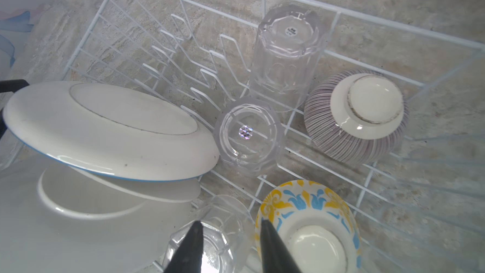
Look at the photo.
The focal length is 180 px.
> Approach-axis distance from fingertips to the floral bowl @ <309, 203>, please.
7.7 centimetres
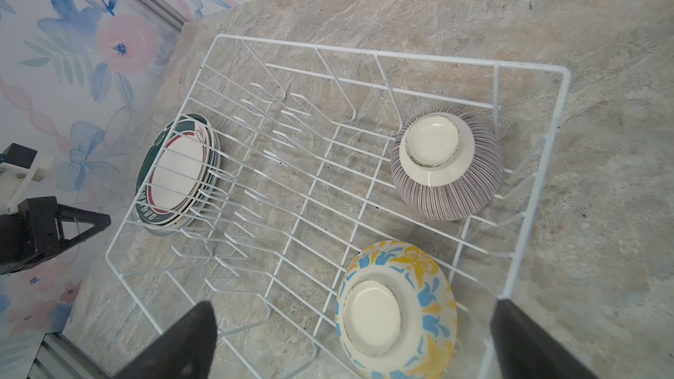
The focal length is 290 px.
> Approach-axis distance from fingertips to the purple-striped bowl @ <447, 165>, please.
15.9 centimetres
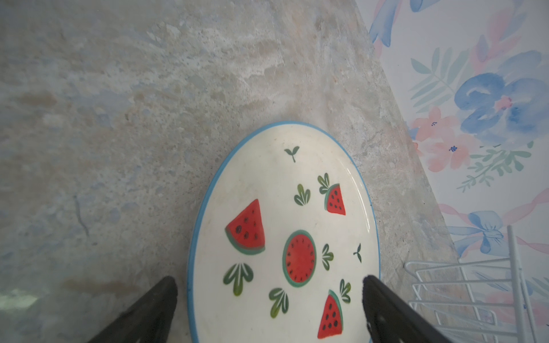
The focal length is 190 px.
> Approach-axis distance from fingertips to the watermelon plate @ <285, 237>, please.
5.7 centimetres
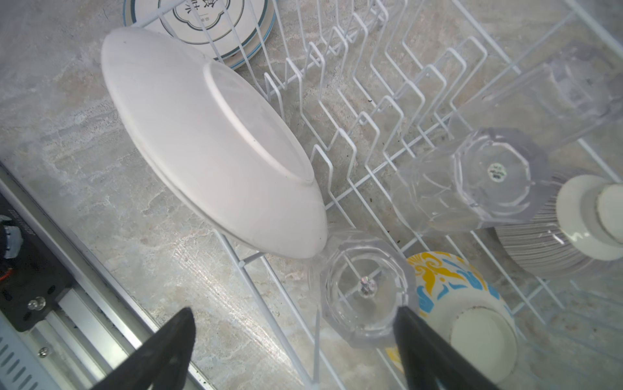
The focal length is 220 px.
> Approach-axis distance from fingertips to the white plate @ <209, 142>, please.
4.7 centimetres
